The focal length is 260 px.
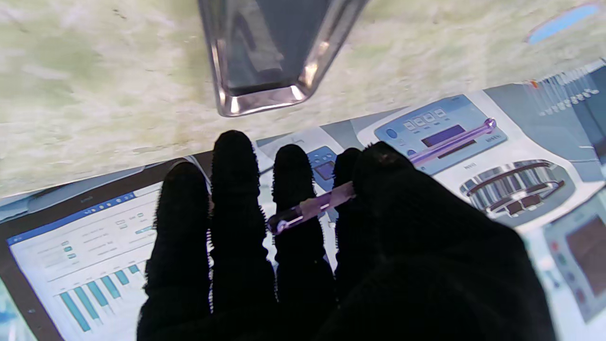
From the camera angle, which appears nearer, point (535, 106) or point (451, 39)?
point (451, 39)

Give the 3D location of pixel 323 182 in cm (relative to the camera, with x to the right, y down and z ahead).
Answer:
(4.8, 2.3, 55.9)

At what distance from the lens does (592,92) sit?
848 mm

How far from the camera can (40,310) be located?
0.442 m

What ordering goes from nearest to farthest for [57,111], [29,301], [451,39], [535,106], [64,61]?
[64,61] → [57,111] → [451,39] → [29,301] → [535,106]

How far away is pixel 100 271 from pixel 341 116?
1.748 feet

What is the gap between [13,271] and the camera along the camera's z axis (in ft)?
1.457

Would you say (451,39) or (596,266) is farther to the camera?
(596,266)

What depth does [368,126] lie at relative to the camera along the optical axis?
2.016ft

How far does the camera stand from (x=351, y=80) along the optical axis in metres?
0.357

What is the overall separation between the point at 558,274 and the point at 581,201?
23.6 cm

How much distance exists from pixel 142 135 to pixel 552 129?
1032 millimetres

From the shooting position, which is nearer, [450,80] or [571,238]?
[450,80]

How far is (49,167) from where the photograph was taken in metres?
0.336

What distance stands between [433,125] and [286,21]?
564 mm

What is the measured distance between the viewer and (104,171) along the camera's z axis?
0.407 meters

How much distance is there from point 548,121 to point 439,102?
0.379 metres

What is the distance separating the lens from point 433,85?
0.494m

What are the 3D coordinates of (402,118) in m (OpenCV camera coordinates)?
(0.248, -0.130, 0.637)

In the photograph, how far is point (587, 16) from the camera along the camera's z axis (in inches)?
15.03

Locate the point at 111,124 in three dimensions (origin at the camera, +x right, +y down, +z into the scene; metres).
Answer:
(-0.205, -0.051, 0.278)

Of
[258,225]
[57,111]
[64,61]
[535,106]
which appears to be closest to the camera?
[258,225]

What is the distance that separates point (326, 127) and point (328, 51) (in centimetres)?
36.0
